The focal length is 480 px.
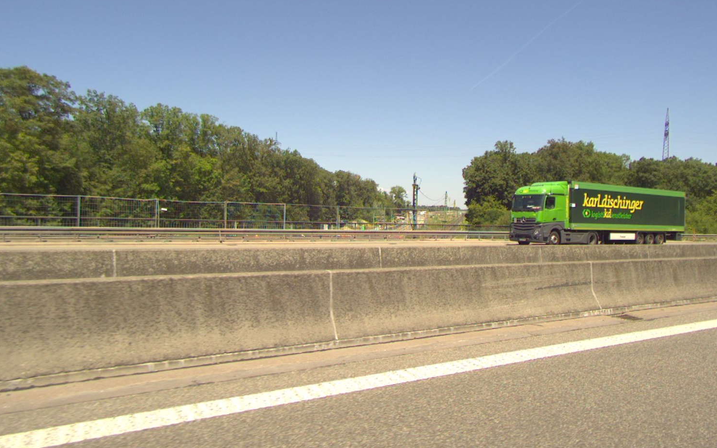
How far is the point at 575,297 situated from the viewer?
310 inches

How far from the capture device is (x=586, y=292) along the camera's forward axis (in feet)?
26.8

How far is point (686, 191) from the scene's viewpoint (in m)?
37.5

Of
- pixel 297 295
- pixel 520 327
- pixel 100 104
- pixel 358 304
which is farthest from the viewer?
pixel 100 104

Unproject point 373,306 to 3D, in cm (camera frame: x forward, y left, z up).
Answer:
(592, -18, -98)

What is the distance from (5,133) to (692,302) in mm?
64635

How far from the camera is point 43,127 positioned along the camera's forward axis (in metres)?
62.9

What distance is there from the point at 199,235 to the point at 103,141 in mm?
63536

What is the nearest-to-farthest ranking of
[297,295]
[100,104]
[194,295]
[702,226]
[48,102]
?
[194,295], [297,295], [702,226], [48,102], [100,104]

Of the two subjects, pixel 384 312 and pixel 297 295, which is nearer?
pixel 297 295

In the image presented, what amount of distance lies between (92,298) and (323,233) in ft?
83.4

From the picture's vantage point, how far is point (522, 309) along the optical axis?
284 inches

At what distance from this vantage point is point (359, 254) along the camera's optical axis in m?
9.75

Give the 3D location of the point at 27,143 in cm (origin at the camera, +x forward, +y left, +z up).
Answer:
(5492, 3938, 921)

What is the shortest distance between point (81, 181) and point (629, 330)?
76.5 m

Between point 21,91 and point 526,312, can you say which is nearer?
point 526,312

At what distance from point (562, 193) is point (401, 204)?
14627mm

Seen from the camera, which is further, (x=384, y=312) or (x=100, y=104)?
(x=100, y=104)

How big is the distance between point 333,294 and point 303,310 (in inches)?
16.2

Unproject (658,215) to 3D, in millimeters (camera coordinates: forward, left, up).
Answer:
(35335, -21790, 595)

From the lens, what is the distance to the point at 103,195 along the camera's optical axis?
70.8 m

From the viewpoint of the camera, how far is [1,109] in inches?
2085

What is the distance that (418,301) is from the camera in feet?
20.7
